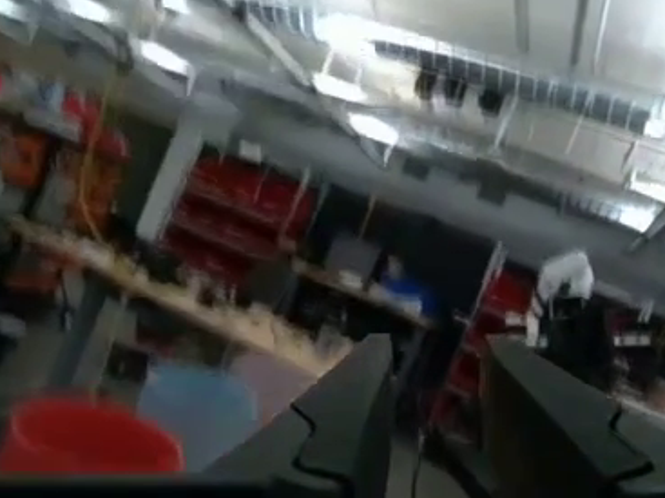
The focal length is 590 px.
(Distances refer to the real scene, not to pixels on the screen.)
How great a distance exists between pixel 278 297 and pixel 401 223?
1.20m

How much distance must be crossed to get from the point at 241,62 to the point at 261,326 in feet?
7.08

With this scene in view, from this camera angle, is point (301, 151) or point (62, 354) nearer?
point (62, 354)

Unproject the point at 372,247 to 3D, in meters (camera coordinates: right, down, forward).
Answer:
(0.340, -0.012, 4.873)

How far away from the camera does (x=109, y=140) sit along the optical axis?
4034 millimetres

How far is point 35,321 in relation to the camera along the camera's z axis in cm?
406.0

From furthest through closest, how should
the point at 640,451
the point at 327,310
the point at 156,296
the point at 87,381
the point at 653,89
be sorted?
1. the point at 327,310
2. the point at 87,381
3. the point at 653,89
4. the point at 156,296
5. the point at 640,451

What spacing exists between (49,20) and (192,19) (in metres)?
1.10

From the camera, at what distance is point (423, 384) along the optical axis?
4.63 meters

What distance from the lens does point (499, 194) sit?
15.571 ft

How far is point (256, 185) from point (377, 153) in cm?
105.7

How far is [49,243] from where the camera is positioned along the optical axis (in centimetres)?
311.1

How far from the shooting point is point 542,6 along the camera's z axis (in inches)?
112.29

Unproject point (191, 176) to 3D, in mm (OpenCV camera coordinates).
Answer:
(-1176, -607, 5123)

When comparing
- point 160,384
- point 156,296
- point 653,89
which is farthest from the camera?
point 653,89

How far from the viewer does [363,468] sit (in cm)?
6.8

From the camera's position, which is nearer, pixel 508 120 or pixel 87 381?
pixel 87 381

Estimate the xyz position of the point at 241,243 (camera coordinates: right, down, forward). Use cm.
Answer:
(-74.1, -4.1, 501.1)

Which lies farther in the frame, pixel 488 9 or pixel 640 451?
pixel 488 9

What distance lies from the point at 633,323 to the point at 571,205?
428.5 centimetres

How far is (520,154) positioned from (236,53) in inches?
85.05

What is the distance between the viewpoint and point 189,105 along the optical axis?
5103 millimetres

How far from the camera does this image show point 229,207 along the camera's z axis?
5.05 m
